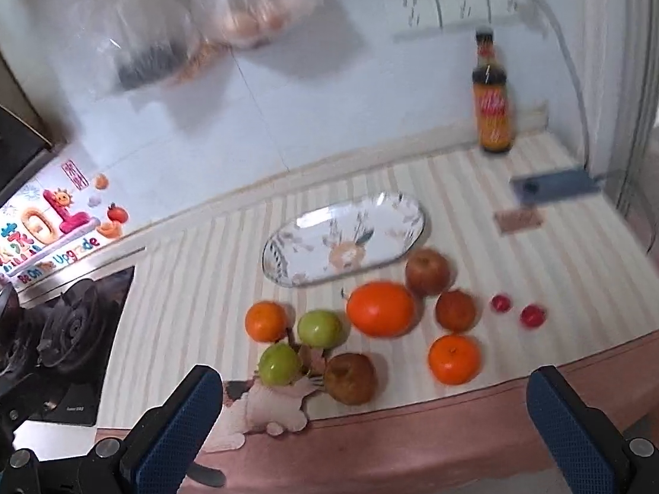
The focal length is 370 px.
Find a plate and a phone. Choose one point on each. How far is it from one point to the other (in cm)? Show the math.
Plate: pixel (352, 236), depth ~ 60.8 cm
Phone: pixel (572, 182), depth ~ 56.5 cm
Offset across the image ~ 39.6 cm
Depth offset = 60.8 - 56.5 = 4.3 cm
Distance = sqrt(offset across the image**2 + depth offset**2) = sqrt(39.6**2 + 4.3**2) = 39.8 cm
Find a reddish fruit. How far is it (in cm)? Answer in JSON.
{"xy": [532, 316], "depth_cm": 42.8}
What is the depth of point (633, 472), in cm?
5.8
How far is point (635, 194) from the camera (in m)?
0.574
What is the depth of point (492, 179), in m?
0.623
